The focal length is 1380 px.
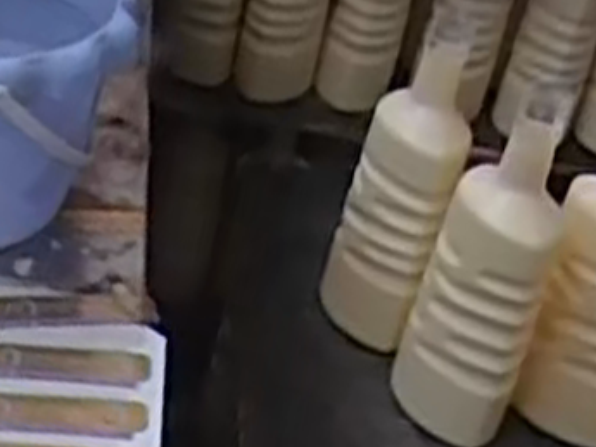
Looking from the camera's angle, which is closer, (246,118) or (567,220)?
(567,220)

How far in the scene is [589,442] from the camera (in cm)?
103.4

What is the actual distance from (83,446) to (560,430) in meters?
0.57

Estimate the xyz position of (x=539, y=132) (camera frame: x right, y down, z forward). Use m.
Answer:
(0.155, -0.059, 0.911)

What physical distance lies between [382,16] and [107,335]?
3.122ft

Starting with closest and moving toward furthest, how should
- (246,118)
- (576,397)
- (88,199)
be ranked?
(88,199) < (576,397) < (246,118)

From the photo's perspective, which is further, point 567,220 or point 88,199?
point 567,220

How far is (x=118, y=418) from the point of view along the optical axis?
0.56 m

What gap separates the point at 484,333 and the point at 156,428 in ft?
1.40

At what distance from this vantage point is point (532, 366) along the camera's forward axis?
3.325 feet

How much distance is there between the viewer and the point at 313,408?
99.9cm

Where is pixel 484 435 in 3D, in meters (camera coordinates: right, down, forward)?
(0.128, 0.147, 0.987)

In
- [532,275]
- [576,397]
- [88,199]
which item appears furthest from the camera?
[576,397]

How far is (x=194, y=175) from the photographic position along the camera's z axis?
146.2 centimetres

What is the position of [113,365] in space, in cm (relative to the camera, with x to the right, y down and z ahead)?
(-7.9, 6.0, 58.6)

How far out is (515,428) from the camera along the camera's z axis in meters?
1.05

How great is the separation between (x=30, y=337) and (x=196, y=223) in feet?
3.06

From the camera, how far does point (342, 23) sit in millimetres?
1479

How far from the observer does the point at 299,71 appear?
4.949ft

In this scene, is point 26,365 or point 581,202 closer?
point 26,365

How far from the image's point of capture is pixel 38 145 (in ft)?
1.90

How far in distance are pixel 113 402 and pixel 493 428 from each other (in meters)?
0.47

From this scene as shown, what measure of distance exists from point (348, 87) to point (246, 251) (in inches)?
17.60
